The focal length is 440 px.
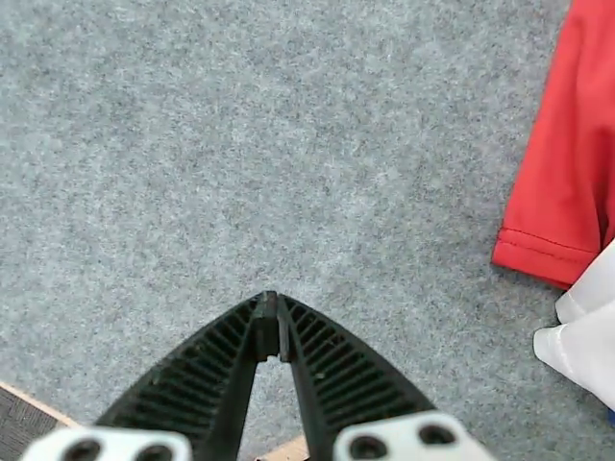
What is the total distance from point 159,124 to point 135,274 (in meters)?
0.080

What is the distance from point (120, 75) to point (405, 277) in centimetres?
17.6

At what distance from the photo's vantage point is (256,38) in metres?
0.213

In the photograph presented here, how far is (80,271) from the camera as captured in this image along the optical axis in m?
0.236

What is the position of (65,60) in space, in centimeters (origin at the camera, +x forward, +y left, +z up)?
(22.2, 11.7, 8.5)

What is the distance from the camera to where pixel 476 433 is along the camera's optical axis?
23.1cm

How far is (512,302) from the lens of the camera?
22.0 cm

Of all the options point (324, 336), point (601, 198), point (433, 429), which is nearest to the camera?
point (433, 429)

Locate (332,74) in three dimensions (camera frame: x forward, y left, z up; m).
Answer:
(0.213, -0.017, 0.075)

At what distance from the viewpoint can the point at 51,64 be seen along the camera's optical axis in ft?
0.733

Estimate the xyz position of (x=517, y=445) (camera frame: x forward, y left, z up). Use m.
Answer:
(0.231, -0.116, -0.114)

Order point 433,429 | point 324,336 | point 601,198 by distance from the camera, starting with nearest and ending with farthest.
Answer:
1. point 433,429
2. point 324,336
3. point 601,198

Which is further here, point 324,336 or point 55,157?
point 55,157

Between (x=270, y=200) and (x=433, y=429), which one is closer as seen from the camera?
(x=433, y=429)

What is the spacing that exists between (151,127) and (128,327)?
10.7cm

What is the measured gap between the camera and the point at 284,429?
236mm

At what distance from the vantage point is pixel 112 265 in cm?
23.4

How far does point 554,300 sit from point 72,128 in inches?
10.23

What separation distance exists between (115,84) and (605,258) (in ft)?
0.807

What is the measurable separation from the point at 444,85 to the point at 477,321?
0.387 feet

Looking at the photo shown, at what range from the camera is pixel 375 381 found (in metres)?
0.089

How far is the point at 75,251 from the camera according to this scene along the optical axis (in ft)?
0.773

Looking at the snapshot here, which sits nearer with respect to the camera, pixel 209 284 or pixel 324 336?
pixel 324 336
